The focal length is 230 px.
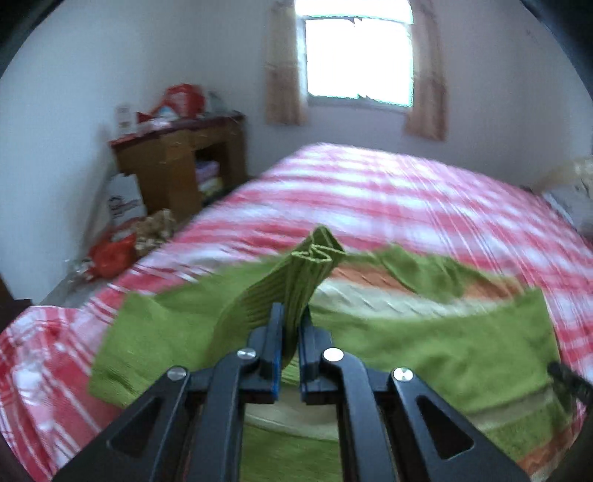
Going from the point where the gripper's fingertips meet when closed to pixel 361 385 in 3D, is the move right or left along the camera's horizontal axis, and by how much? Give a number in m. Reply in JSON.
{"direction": "right", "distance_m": 0.022}

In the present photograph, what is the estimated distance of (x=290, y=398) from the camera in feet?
0.431

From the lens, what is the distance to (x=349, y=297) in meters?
0.211

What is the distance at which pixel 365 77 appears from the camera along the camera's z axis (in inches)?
57.97

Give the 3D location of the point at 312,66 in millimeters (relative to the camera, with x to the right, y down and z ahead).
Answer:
(210, -1691, 1542)

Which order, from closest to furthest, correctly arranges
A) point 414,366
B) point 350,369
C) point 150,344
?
point 350,369, point 414,366, point 150,344

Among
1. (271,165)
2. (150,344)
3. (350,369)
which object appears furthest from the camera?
(271,165)

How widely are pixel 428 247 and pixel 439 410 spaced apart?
298mm

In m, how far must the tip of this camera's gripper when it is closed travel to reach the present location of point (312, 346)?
0.052

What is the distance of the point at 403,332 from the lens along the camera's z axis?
0.166 meters

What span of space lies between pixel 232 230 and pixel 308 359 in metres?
0.284

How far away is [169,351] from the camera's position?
157 mm

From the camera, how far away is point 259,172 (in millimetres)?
2181

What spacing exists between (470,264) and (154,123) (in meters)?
1.509

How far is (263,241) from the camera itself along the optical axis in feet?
0.965

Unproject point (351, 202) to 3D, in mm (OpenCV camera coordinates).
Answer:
(119, -95, 416)

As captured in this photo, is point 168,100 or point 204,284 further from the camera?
point 168,100

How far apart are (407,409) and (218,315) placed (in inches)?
6.83

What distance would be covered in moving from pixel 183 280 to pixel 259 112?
2.118 m

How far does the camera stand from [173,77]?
1454 mm

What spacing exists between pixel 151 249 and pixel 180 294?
3.951 ft

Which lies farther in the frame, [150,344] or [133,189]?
[133,189]

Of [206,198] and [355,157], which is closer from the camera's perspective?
[355,157]

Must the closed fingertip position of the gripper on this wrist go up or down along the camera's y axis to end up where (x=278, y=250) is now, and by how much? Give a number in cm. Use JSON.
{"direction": "up", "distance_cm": 3.7}

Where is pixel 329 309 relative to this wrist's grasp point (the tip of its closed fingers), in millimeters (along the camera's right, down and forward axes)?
(36, 16, 66)

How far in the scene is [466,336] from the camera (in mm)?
151

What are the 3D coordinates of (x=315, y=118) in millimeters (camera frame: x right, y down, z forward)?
(238, -1188, 1764)
